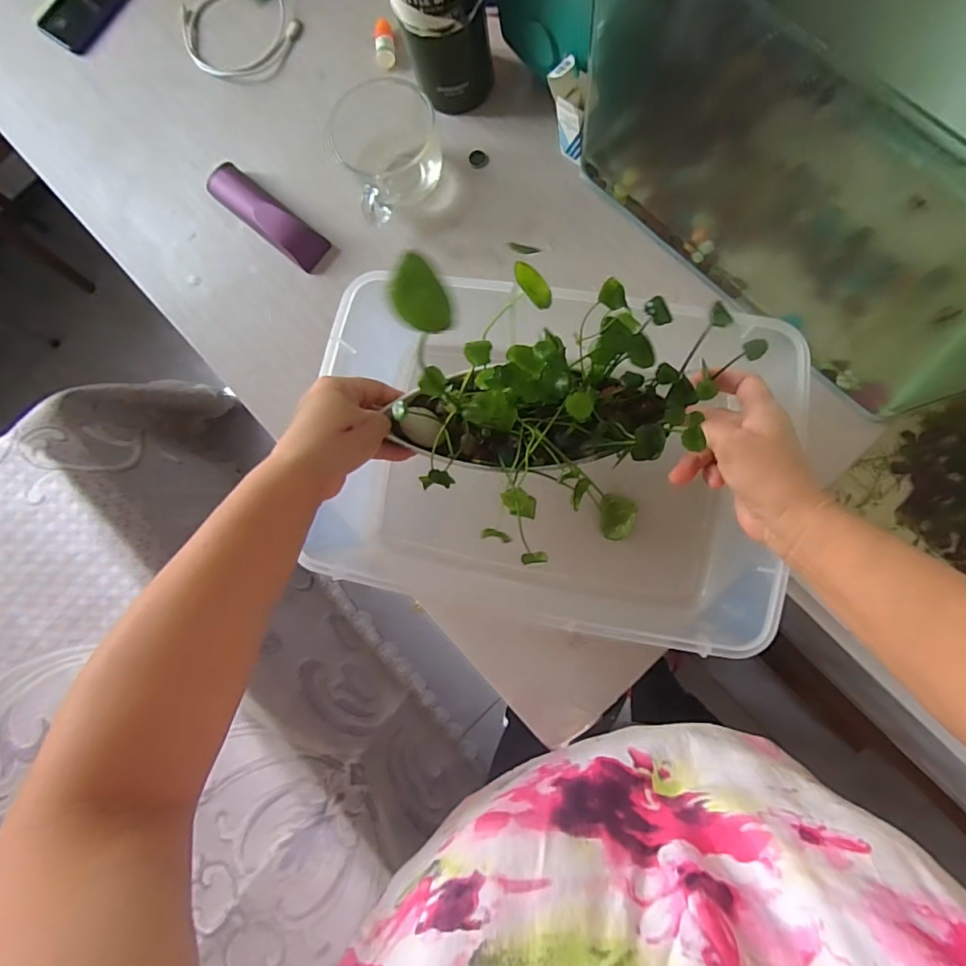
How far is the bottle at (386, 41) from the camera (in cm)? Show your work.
Endpoints: (383, 17), (387, 71)
Real span: about 6.3 cm
Span in the image = sqrt((387 - 383)^2 + (71 - 17)^2) = 54 px
Focal length: about 500 px
Distance from the camera = focal length * real span / span in the image = 500 * 6.3 / 54 = 58.3 cm
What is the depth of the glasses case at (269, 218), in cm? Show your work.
Endpoints: (212, 171), (326, 263)
Real span: about 16.3 cm
Span in the image = sqrt((326 - 212)^2 + (263 - 171)^2) = 146 px
Distance from the camera = focal length * real span / span in the image = 500 * 16.3 / 146 = 55.8 cm
